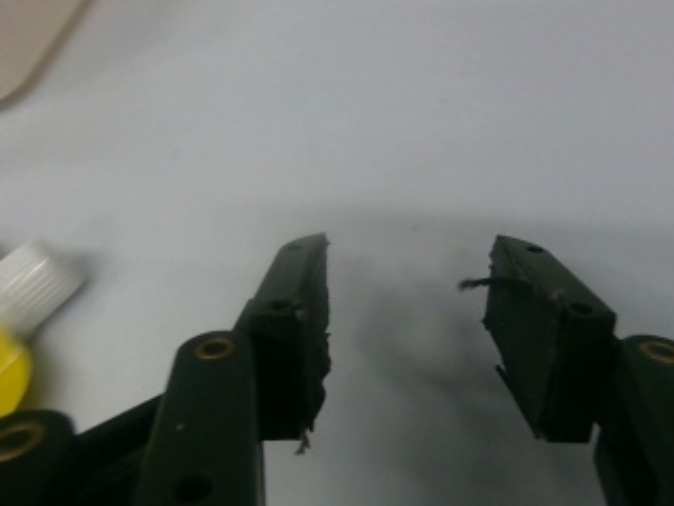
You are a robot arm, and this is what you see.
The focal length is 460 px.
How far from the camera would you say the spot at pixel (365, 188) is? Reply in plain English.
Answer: Roughly 153mm from the viewpoint.
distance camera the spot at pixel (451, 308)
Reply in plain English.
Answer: Looks like 129mm.
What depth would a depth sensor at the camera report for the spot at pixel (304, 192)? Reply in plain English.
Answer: 158mm.
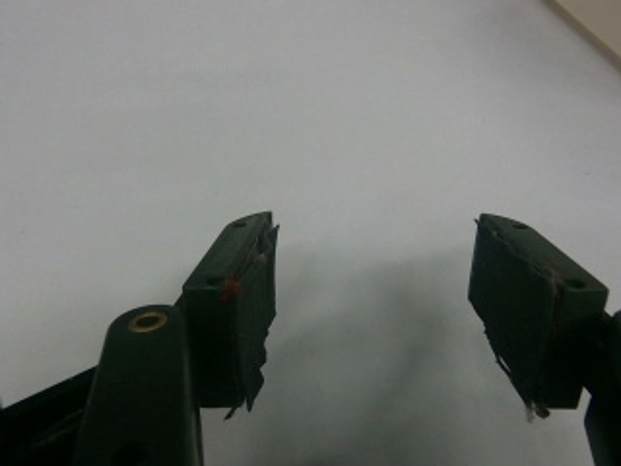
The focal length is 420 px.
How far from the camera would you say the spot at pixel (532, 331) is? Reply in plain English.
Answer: Roughly 76mm from the viewpoint.
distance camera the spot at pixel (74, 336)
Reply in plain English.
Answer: Looks like 130mm.
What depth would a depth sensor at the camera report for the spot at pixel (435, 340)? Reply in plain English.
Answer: 127mm.
